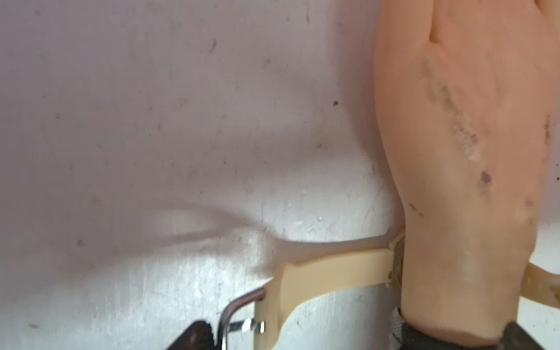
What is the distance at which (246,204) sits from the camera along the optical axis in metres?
0.13

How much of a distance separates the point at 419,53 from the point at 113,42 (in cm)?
9.1

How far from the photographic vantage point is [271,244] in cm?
13.8

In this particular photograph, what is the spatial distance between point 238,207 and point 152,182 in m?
0.03

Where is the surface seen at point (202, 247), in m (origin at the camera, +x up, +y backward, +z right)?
(-0.022, -0.131, -0.024)

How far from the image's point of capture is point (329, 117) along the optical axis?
0.429 ft

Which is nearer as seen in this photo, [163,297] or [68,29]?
[68,29]

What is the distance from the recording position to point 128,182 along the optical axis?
0.393 ft

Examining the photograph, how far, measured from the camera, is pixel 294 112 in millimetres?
127

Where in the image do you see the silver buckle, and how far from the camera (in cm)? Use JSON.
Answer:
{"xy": [243, 337], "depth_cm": 14.2}

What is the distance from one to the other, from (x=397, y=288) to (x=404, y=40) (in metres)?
0.10

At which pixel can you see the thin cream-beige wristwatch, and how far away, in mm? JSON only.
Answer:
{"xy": [335, 271], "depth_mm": 147}

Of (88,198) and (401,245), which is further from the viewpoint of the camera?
(401,245)

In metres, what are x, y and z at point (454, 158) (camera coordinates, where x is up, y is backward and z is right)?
(0.005, -0.113, 0.060)

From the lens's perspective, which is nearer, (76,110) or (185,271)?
(76,110)

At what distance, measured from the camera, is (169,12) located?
110mm

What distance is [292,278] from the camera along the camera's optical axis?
0.14 metres

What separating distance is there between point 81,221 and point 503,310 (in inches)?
5.84

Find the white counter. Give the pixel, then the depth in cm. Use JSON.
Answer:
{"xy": [58, 45], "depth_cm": 10.6}

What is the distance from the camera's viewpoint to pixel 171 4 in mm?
110
